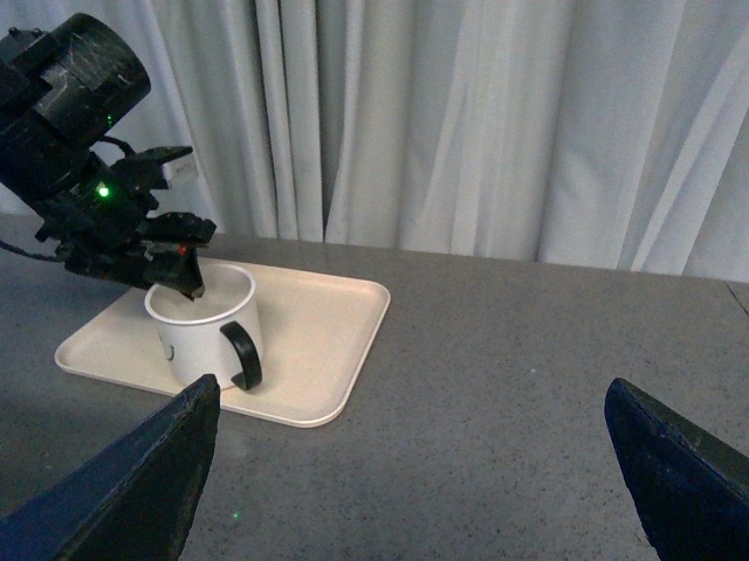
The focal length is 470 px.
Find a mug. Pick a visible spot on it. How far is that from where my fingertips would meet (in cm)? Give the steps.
Where the fingertips would meet: pixel (411, 390), depth ≈ 10.0 cm
Mug: pixel (208, 333), depth ≈ 37.7 cm
Forward = object depth - fingertip depth = 37.7 - 10.0 = 27.7 cm
Right of the fingertips ≈ -14.2 cm
Down from the fingertips ≈ 1.6 cm
Total distance = √(forward² + right² + down²) = √(27.7² + (-14.2)² + 1.6²) = 31.2 cm
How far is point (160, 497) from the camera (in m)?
0.077
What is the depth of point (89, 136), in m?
0.313
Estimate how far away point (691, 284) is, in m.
0.572
